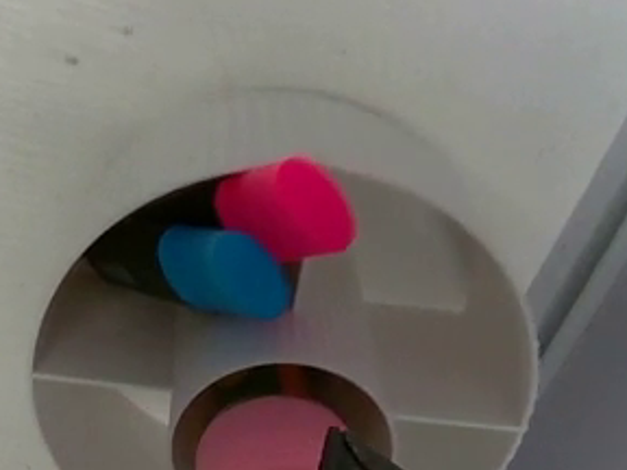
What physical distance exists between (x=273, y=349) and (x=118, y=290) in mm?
92

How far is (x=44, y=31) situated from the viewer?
0.960 feet

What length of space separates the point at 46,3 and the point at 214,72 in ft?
0.201

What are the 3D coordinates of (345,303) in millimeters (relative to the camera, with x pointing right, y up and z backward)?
(9, -20, -256)

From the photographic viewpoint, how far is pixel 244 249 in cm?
21.1

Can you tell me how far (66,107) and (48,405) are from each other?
0.367 ft

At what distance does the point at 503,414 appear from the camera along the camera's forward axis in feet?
0.862

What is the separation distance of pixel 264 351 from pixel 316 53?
127 mm

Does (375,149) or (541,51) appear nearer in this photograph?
(375,149)

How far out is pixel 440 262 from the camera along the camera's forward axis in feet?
1.035

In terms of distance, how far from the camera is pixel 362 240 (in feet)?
1.030

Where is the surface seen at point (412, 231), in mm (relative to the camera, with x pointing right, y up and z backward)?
(34, 0, -312)

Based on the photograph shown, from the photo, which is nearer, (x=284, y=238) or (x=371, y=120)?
(x=284, y=238)

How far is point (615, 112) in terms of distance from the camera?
0.325m

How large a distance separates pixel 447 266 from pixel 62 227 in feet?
0.473

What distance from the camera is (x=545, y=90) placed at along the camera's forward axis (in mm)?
319

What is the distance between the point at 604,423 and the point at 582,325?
0.043 meters

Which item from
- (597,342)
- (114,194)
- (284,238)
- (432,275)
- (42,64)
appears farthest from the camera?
(597,342)

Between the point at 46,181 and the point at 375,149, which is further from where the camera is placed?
the point at 46,181

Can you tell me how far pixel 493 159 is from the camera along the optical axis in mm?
328

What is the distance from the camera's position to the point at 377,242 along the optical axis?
12.37 inches

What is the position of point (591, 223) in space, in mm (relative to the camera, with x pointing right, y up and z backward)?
(107, 3, -359)

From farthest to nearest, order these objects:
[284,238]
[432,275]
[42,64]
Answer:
1. [432,275]
2. [42,64]
3. [284,238]
